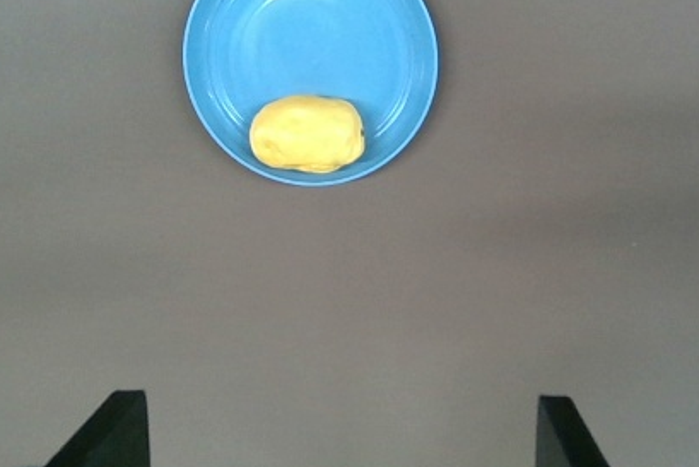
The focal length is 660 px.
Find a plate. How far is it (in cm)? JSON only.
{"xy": [311, 11], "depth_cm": 52.4}
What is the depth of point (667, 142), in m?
0.56
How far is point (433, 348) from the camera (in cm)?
60.0
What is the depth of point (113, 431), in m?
0.13
